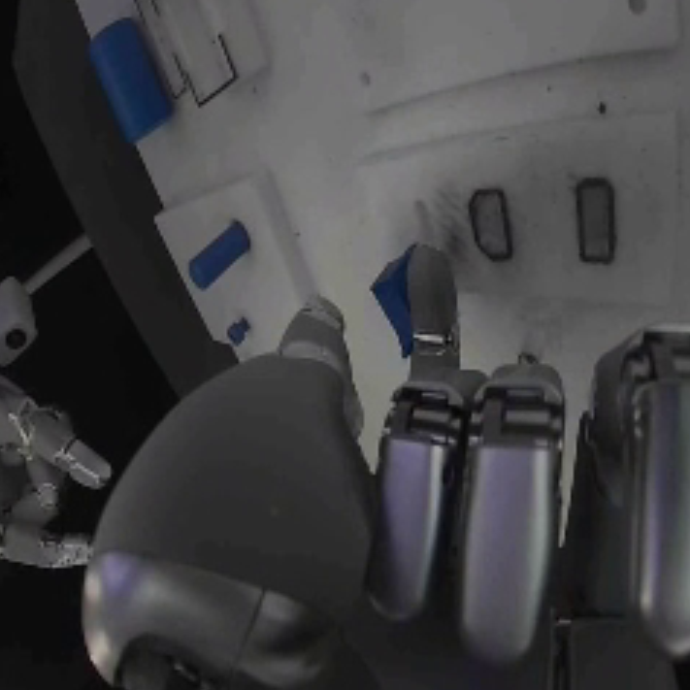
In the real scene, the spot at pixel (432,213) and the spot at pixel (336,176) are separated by 2 in, point to point.
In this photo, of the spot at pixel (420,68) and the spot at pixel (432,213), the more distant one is the spot at pixel (432,213).
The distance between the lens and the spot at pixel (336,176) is 7 in.
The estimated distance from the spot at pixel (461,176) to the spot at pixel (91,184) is 20 in.
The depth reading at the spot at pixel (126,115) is 8 in.
